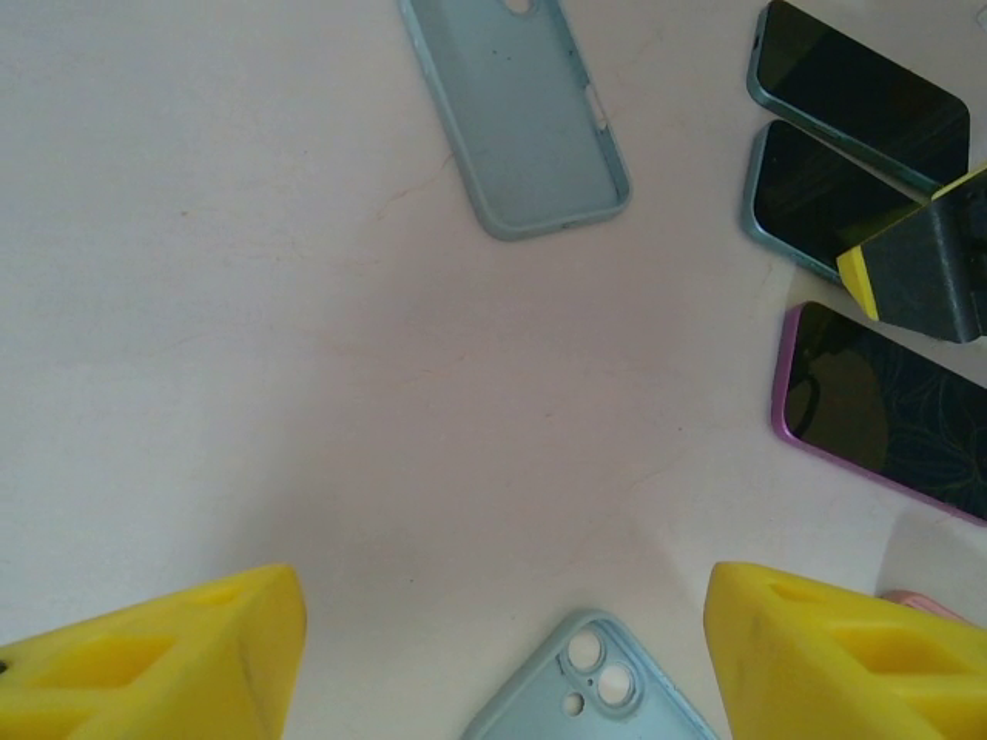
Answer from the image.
Please give the horizontal and the vertical move that line up the jaws with the light blue phone case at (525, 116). Move the gripper 1.1 centimetres right and 5.7 centimetres up.
How far is the purple-edged phone from where the picture was taken? Close to 29.2 centimetres.
tcp to the light blue phone case along the approach axis, how far That'd be 22.8 centimetres.
Is the purple-edged phone further left than the gripper is? no
